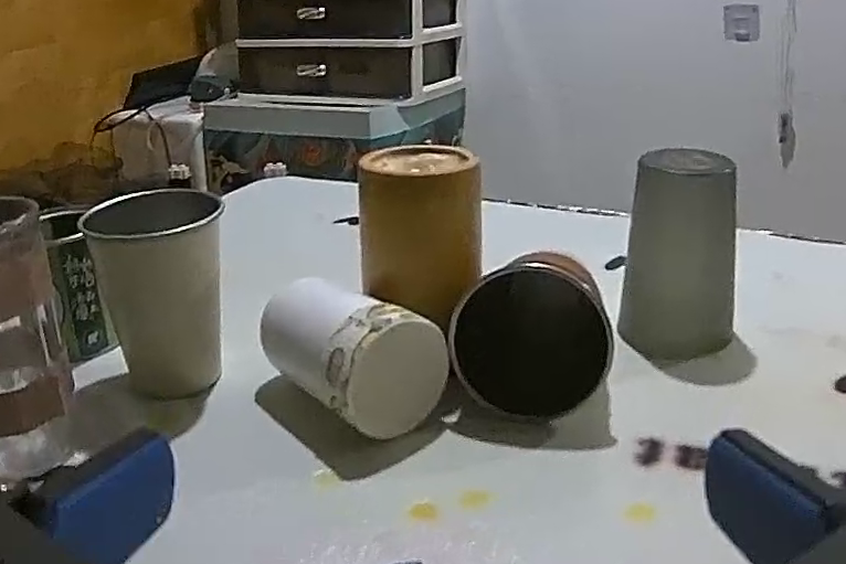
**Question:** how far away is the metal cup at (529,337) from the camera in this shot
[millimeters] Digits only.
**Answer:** 414

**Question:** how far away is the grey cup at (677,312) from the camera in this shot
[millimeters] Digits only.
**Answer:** 477

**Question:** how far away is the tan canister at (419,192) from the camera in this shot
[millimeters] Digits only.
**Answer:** 440

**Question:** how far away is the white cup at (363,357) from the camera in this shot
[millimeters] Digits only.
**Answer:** 386

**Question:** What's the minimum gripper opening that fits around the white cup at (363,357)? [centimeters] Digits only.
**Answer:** 5.9

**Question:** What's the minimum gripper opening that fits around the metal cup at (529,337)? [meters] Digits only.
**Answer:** 0.083

